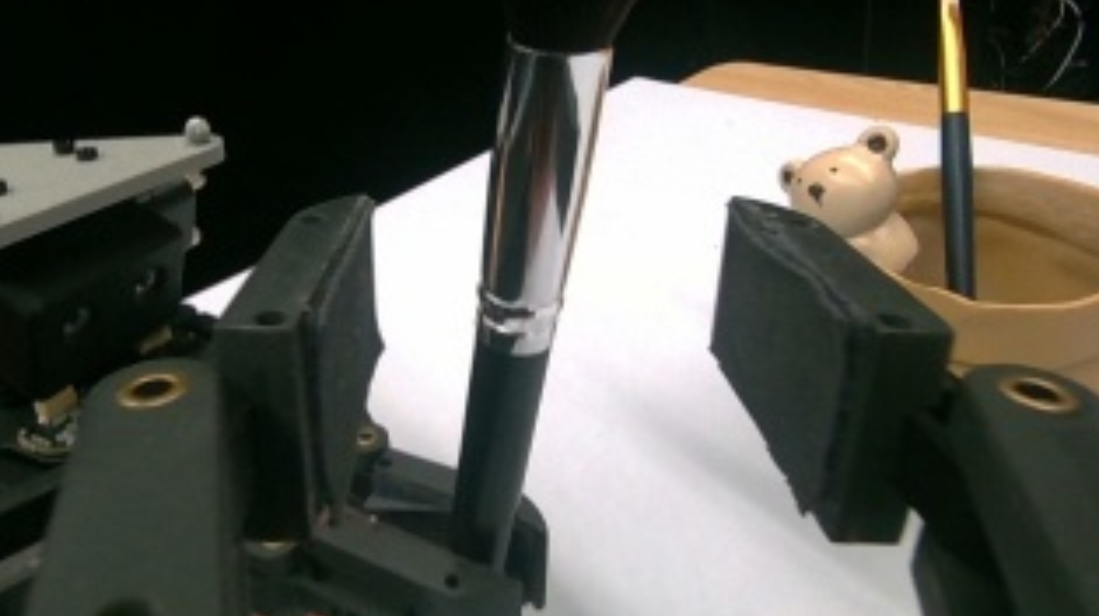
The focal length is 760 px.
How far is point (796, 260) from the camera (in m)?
0.085
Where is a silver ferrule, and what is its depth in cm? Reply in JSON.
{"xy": [554, 78], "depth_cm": 9.4}
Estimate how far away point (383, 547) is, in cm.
14.0
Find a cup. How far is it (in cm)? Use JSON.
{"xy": [1058, 313], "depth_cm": 16.9}
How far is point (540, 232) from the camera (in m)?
0.104
